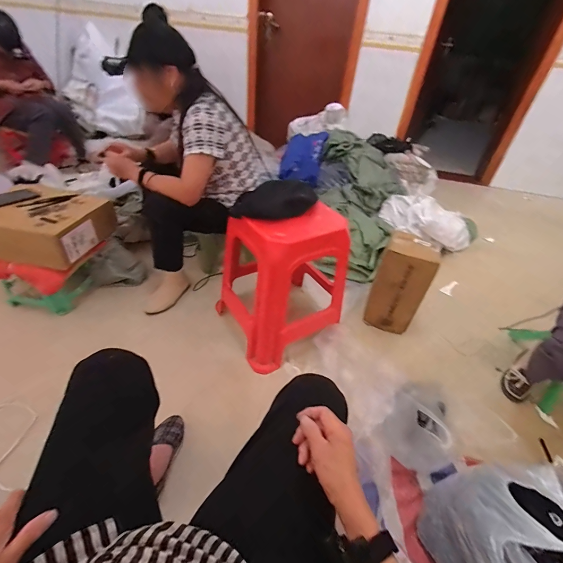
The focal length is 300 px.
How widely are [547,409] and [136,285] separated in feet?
5.37

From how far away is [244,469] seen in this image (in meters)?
0.50

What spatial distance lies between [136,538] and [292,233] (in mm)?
698

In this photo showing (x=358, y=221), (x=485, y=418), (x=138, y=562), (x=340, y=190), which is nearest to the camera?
(x=138, y=562)

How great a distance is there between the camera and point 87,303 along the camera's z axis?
4.089 feet

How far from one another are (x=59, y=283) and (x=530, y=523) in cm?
149.8

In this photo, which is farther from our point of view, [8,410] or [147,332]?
[147,332]

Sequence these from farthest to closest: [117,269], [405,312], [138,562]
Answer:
[117,269]
[405,312]
[138,562]

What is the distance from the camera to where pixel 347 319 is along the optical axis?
135.9 centimetres

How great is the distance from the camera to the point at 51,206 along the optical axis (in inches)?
47.37

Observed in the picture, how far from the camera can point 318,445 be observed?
409 mm

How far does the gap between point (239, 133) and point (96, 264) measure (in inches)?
32.05

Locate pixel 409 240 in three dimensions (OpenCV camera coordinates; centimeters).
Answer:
(46.1, -14.7, 109.3)

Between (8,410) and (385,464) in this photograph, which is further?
(8,410)

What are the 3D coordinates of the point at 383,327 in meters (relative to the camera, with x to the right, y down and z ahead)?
(0.418, 0.189, 1.246)

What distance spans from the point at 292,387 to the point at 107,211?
1.06 meters

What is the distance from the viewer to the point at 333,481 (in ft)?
1.25

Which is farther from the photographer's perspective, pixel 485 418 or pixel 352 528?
pixel 485 418

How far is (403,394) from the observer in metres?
0.90

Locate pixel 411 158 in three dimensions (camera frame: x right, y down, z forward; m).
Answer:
(1.054, -0.994, 2.449)

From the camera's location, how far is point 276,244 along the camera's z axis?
814mm

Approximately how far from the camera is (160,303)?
1285 mm

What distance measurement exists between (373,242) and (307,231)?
837mm
